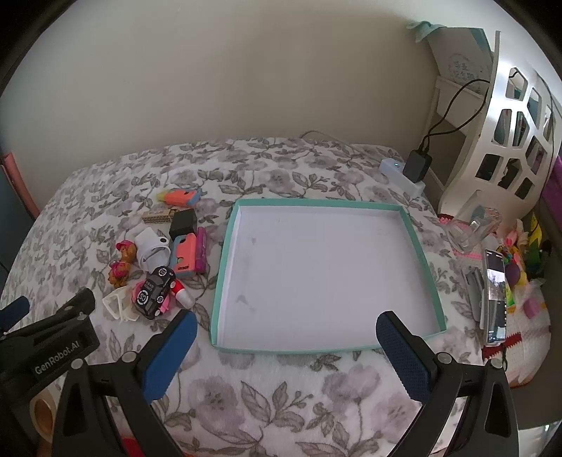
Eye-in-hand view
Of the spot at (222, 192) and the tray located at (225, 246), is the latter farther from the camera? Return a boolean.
false
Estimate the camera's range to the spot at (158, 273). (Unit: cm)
around 24.2 cm
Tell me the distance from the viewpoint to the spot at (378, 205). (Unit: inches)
around 13.5 in
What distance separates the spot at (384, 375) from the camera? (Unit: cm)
around 20.8 cm
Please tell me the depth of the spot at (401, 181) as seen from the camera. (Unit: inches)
around 16.3 in
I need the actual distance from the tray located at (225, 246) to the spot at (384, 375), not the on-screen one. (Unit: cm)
around 26.5 cm
